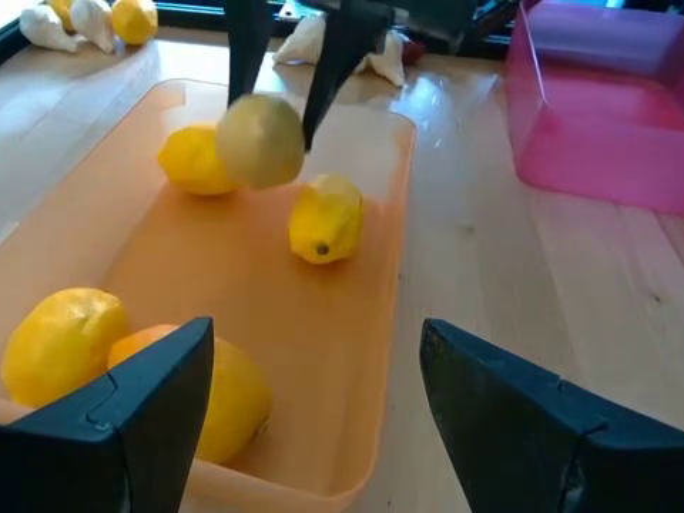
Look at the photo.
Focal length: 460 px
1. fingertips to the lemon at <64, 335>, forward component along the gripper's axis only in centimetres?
8.0 centimeters.
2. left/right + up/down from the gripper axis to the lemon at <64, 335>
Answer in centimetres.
Left by 10.2 centimeters / down by 4.4 centimeters.
